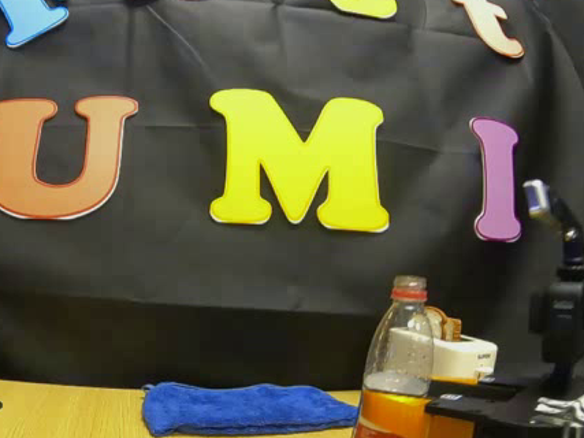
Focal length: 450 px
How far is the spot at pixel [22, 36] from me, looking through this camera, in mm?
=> 807 mm
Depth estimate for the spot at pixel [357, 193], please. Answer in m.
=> 0.854 m
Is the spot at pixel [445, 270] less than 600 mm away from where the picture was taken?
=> no
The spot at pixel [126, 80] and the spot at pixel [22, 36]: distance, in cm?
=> 30.9 cm
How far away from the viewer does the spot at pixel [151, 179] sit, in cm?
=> 77.6 cm
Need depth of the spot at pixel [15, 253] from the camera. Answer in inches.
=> 25.9 in
